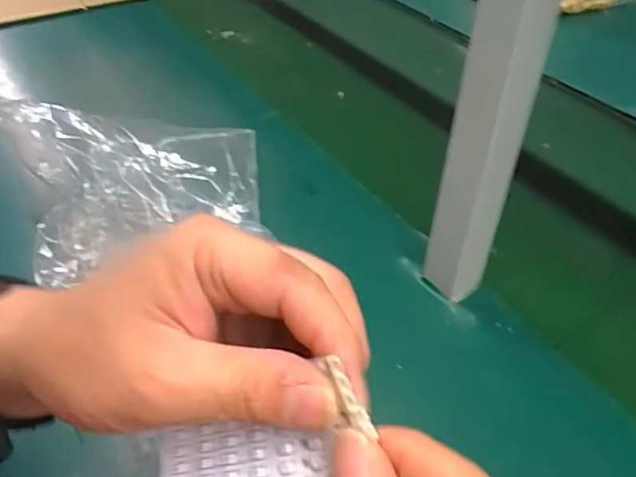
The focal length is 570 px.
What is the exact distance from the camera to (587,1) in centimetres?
99.8

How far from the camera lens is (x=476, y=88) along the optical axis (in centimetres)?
40.5

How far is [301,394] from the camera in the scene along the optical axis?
17.6 centimetres

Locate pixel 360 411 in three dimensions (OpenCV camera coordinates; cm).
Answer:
(1.3, 5.1, 17.5)

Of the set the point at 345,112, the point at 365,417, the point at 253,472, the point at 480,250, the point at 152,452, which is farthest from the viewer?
the point at 345,112

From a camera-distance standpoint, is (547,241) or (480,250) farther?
(547,241)

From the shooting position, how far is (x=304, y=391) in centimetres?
17.6

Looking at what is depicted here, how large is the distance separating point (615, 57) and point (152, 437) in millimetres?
935

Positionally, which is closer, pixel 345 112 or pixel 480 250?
pixel 480 250

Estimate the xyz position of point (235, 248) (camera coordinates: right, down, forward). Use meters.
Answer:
(-0.027, 0.003, 0.190)

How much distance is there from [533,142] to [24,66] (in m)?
0.812

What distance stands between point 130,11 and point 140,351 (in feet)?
3.131

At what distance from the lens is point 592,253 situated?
57.4 cm

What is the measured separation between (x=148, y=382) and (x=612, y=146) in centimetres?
74.9

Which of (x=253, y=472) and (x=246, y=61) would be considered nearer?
(x=253, y=472)

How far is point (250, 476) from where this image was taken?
197 mm

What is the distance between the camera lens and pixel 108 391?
18.4 cm

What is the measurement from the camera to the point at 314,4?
1.175 meters

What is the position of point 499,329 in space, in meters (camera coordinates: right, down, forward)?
(0.159, 0.078, 0.504)

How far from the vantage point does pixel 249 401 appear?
179mm

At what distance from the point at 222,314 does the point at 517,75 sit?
28.2cm

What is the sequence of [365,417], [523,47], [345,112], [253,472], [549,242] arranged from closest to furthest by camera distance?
[365,417] → [253,472] → [523,47] → [549,242] → [345,112]
